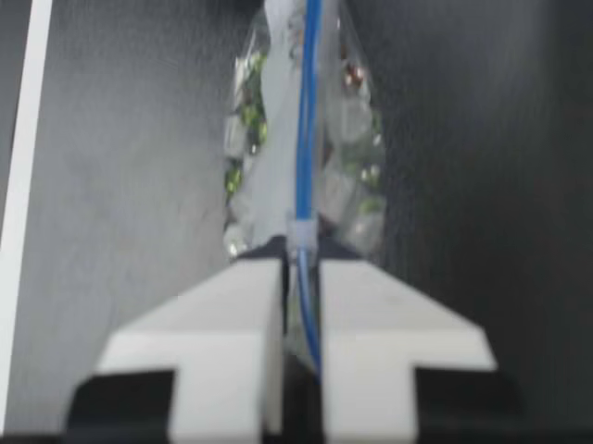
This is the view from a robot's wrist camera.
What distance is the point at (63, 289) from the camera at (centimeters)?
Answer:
27.9 centimeters
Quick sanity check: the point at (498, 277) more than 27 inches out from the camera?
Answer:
Nope
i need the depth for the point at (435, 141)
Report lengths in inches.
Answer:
12.0 inches
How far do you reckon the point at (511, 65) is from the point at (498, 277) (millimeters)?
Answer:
114 millimeters
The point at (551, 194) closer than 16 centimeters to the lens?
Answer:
Nope
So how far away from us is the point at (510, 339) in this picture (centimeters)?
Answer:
29.1 centimeters
